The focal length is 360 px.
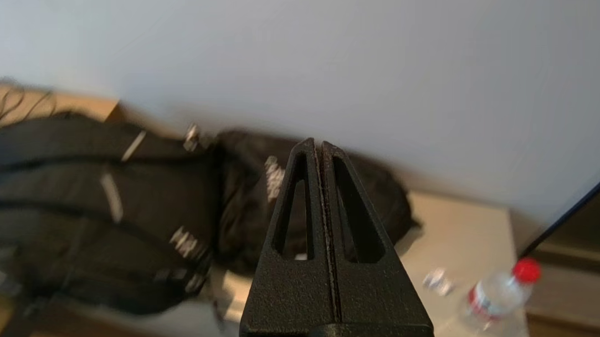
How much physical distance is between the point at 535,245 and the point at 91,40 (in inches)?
43.14

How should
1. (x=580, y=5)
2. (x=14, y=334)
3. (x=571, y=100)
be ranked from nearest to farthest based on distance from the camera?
(x=580, y=5)
(x=571, y=100)
(x=14, y=334)

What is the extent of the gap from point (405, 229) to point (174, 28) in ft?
1.820

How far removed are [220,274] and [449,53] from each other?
1.830 ft

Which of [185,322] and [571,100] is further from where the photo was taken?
[185,322]

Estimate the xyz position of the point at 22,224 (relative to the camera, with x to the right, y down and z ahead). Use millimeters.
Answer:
(-405, 83, 509)

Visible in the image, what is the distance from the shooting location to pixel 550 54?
1.707 feet

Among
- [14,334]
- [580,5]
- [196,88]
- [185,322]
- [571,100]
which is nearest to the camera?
[580,5]

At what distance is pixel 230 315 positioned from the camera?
65.6 centimetres

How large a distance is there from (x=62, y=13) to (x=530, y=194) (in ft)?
3.227

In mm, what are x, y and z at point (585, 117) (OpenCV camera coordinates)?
(464, -83, 594)

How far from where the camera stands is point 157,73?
0.706 m

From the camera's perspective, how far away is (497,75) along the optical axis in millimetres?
562

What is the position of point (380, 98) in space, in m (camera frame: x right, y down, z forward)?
(0.142, -0.124, 0.644)

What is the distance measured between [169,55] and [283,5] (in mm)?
253

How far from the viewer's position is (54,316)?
1.130 metres

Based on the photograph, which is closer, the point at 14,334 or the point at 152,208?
the point at 152,208

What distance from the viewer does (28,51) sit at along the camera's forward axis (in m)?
0.727

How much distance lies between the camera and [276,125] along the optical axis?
754 millimetres

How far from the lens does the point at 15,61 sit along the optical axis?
0.761 metres

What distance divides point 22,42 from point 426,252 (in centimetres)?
93.0

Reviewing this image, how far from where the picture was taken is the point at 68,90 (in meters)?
0.801

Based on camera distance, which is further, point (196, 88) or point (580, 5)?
point (196, 88)
